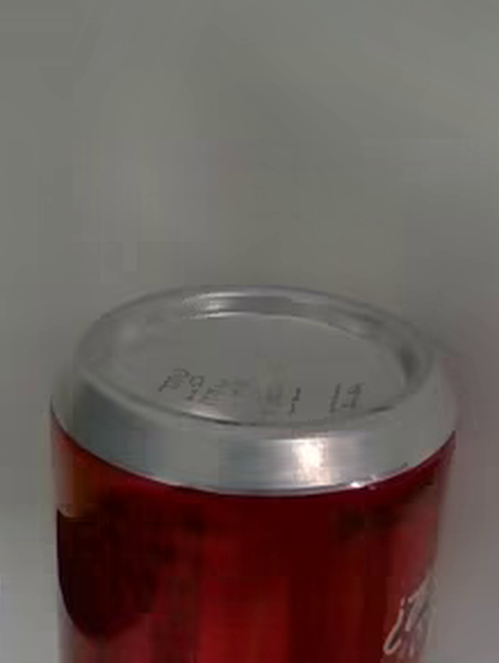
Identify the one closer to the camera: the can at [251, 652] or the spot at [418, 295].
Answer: can at [251, 652]
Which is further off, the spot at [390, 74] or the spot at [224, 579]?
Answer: spot at [390, 74]
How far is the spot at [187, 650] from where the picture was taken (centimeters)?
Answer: 10.6
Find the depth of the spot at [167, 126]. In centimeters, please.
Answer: 13.5
